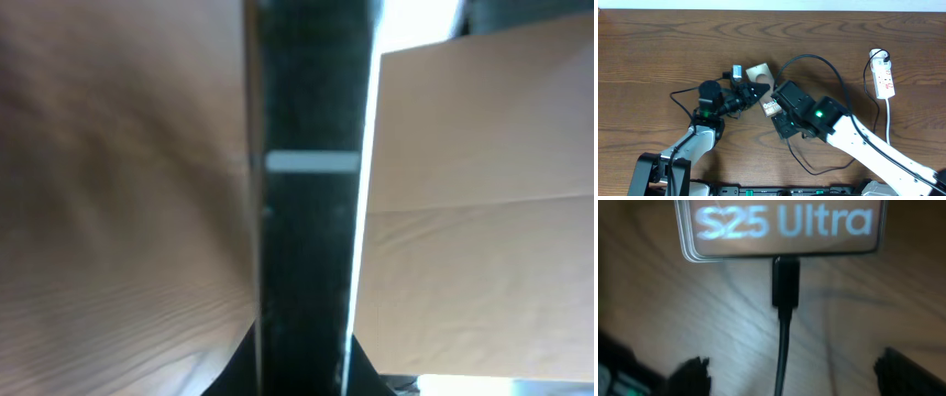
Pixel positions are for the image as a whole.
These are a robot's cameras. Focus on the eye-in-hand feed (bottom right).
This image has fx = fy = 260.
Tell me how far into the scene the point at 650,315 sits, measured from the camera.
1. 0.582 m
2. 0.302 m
2. 0.302 m
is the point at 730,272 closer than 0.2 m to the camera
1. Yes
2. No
2. No
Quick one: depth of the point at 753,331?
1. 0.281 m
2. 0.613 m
1. 0.281 m
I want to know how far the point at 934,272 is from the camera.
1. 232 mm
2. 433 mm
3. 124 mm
1. 232 mm
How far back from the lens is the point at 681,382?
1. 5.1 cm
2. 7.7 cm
2. 7.7 cm
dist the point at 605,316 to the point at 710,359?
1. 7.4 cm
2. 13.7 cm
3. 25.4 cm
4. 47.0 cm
2. 13.7 cm
